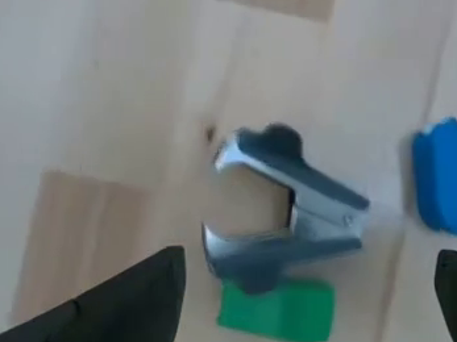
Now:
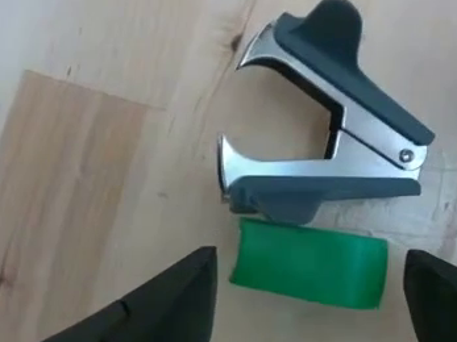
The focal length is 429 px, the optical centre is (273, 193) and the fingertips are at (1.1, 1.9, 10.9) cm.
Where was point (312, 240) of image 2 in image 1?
[277, 296]
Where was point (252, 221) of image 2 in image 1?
[232, 283]
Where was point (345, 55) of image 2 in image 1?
[292, 156]
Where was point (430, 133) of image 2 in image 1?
[365, 201]
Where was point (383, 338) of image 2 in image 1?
out of view
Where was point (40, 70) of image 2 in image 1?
[58, 168]
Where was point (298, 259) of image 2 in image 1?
[268, 308]
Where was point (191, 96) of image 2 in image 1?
[179, 178]
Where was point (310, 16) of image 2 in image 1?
[263, 133]
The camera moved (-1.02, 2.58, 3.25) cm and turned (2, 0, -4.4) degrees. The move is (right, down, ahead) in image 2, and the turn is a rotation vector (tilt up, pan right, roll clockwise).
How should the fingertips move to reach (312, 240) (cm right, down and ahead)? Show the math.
Same point in image 1: (277, 296)
Lens distortion: small
Without the rotation = (277, 296) rotated by (-2, 0, 4.4) degrees = (268, 312)
Parallax in y = 312 - 240 = 72 px
Pixels from centre = 312 - 193 = 119 px
Depth = (focal length * move down - pixels from centre * move ahead) / parallax = (429 * 2.58 - 119 * 3.25) / 72 = (1106.82 - 386.75) / 72 = 720.07 / 72 = 10.0 cm
Right of the camera = (x - centre x) * depth / focal length = (312 - 273) * 10.0 / 429 = 0.9 cm
Down from the camera = (y - centre y) * depth / focal length = (240 - 193) * 10.0 / 429 = 1.1 cm
From the fingertips = (right, down, depth) - fingertips = (0.9, 1.1, 10.0) - (1.1, 1.9, 10.9) = (-0.2, -0.8, -0.9) cm
Would closing now pinch that exact spot? maybe
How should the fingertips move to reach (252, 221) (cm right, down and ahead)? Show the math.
Same point in image 1: (232, 283)
Lens distortion: small
Without the rotation = (232, 283) rotated by (-2, 0, 4.4) degrees = (224, 295)
Parallax in y = 295 - 221 = 74 px
Pixels from centre = 295 - 193 = 102 px
Depth = (focal length * move down - pixels from centre * move ahead) / parallax = (429 * 2.58 - 102 * 3.25) / 74 = (1106.82 - 331.5) / 74 = 775.32 / 74 = 10.5 cm
Right of the camera = (x - centre x) * depth / focal length = (252 - 273) * 10.5 / 429 = -0.5 cm
Down from the camera = (y - centre y) * depth / focal length = (221 - 193) * 10.5 / 429 = 0.7 cm
From the fingertips = (right, down, depth) - fingertips = (-0.5, 0.7, 10.5) - (1.1, 1.9, 10.9) = (-1.6, -1.2, -0.4) cm
Would closing now pinch that exact spot? maybe
